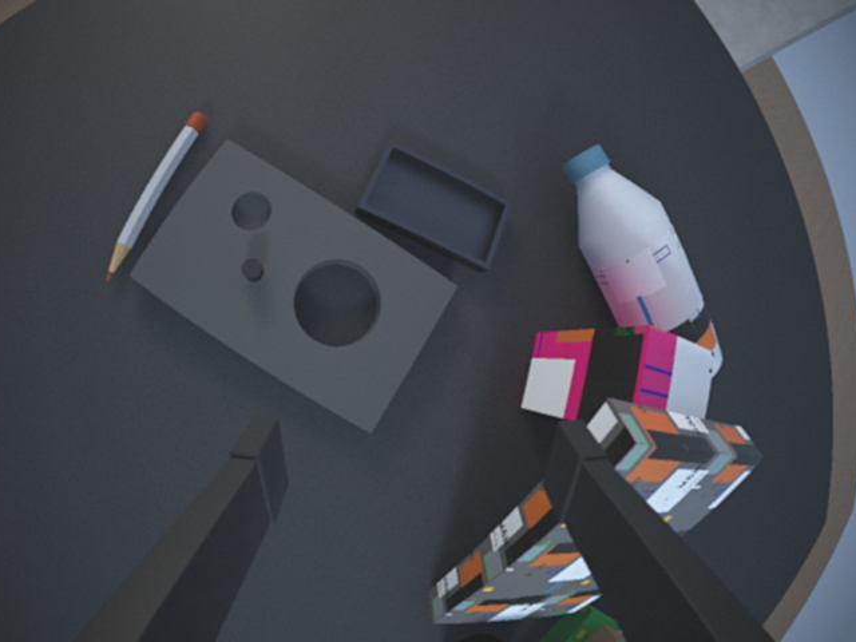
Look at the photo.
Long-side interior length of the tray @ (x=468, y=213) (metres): 0.07
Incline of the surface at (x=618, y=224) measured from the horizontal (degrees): 54
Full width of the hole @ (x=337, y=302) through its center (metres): 0.04
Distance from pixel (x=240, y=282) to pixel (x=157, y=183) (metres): 0.08
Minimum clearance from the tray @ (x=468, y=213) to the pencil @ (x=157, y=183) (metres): 0.10
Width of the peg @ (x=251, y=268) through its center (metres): 0.01
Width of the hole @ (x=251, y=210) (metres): 0.02
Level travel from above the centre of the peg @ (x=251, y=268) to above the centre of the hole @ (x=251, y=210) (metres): 0.03
